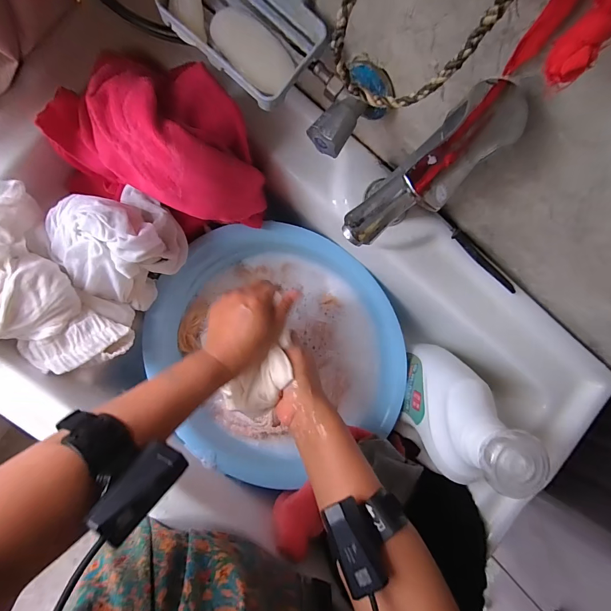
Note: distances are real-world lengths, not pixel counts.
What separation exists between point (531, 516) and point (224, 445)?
1093 mm

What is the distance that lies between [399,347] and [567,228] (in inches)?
10.34

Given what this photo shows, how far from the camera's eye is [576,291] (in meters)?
0.383

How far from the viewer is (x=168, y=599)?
0.979 feet

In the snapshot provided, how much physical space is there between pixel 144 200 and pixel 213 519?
40.2 cm

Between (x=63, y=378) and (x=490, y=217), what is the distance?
53.5 centimetres

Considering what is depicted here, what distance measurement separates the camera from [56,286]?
364mm

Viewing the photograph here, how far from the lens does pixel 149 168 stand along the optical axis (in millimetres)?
343

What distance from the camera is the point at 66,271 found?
0.385m

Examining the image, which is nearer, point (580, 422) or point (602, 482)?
point (580, 422)

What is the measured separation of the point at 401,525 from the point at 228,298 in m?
0.286

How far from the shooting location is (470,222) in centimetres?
40.5

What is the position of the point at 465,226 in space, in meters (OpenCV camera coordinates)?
(0.195, -0.096, 0.416)

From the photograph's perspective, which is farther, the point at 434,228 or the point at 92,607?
the point at 434,228

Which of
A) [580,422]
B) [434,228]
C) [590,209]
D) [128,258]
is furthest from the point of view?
[580,422]

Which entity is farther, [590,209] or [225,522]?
[225,522]

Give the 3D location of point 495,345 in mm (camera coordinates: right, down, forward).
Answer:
(267, 56, 480)

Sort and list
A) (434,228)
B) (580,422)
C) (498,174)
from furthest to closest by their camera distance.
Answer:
(580,422)
(434,228)
(498,174)

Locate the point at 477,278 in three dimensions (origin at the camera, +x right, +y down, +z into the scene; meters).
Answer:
(0.221, -0.034, 0.439)

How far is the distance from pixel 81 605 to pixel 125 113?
17.69 inches

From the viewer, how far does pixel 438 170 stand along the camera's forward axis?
8.87 inches

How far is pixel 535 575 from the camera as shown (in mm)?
1021

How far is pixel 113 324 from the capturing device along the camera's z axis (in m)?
0.398
